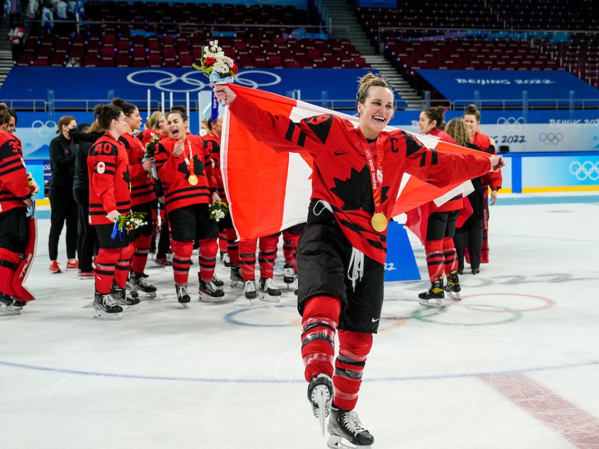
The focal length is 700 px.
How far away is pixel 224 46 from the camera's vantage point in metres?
19.9

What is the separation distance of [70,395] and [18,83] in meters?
15.2

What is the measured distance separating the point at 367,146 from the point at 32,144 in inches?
480

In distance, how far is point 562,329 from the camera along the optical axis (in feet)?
15.2

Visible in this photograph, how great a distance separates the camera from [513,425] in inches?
116

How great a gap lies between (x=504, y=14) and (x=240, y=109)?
2455 cm

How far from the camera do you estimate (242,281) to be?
6.59 meters

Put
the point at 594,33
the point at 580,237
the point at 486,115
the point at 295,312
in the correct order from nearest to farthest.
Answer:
the point at 295,312, the point at 580,237, the point at 486,115, the point at 594,33

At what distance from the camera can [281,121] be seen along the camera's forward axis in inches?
112

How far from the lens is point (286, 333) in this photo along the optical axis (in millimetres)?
4706

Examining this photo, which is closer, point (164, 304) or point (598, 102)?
point (164, 304)

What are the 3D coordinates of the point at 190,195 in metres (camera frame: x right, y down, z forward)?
(-0.85, -0.23, 5.47)

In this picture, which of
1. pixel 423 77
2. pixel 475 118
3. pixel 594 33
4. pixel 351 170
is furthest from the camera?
pixel 594 33

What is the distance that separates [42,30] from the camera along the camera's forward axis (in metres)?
19.6

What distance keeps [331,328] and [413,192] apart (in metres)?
2.01

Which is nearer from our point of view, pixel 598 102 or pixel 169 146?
pixel 169 146

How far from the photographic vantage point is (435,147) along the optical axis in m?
4.06

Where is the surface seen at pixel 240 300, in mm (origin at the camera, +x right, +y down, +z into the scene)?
(-494, 642, 5912)

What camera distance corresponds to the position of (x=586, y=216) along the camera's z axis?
37.4 ft

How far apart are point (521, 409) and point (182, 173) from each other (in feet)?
10.6

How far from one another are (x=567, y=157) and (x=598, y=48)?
33.4ft

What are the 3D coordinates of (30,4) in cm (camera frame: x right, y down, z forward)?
(-739, -605, 1944)

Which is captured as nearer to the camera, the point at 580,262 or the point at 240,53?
the point at 580,262
